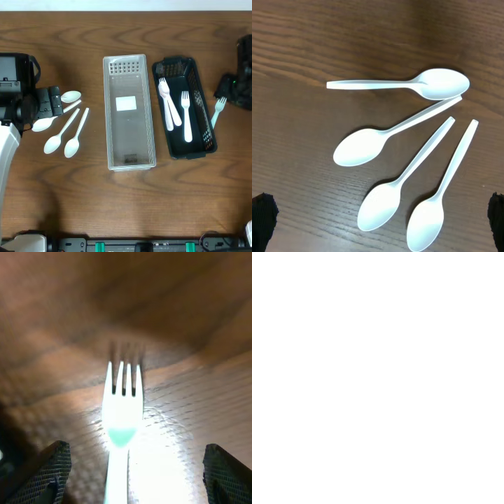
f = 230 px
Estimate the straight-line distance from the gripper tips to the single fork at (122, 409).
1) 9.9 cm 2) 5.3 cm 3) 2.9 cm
2)
